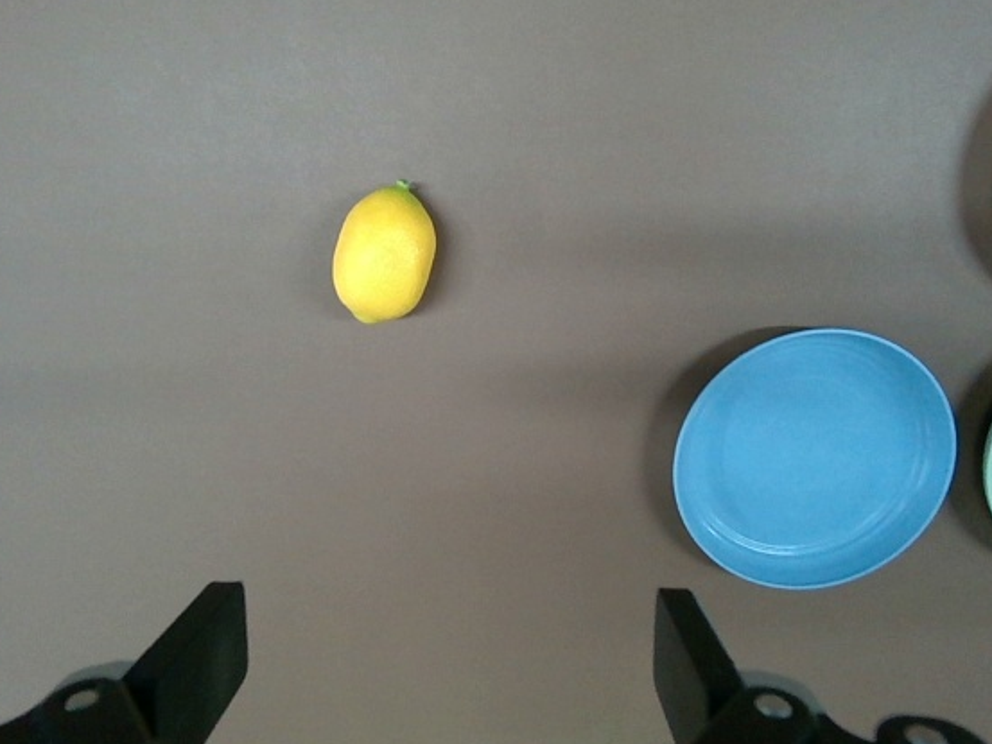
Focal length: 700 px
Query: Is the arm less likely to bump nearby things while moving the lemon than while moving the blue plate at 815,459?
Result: yes
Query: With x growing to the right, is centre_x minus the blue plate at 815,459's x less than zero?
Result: yes
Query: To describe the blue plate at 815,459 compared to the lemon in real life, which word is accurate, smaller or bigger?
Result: bigger
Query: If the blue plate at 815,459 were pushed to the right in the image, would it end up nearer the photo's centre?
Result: no
